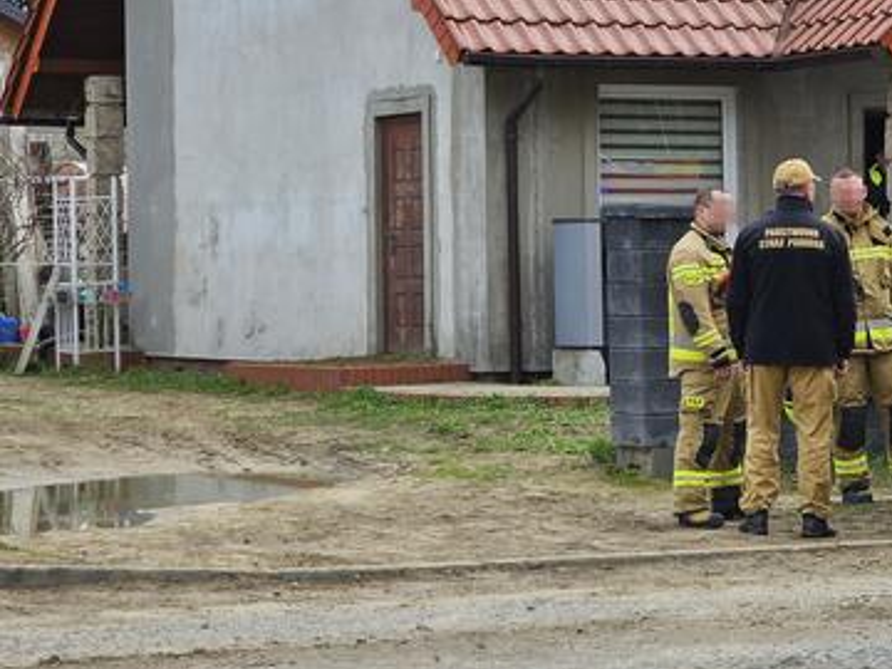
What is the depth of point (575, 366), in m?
22.188
